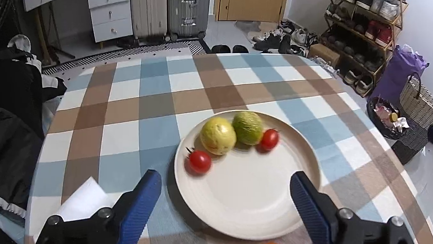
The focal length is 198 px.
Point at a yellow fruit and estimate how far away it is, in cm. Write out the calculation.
Location: (217, 135)
Endpoints: (205, 123), (231, 149)
Apparent span = √((231 − 205)² + (149 − 123)²) = 37 px
True span ≈ 4.9 cm
Depth = focal length × true span / apparent span = 198 × 4.9 / 37 = 26.2 cm
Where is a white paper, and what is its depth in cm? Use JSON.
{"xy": [80, 200], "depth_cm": 16.3}
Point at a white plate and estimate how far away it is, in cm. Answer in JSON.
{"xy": [249, 207], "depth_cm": 22.9}
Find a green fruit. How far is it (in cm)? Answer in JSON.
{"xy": [248, 128], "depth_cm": 26.9}
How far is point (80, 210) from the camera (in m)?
0.157
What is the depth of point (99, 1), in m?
1.083
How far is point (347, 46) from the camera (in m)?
1.328
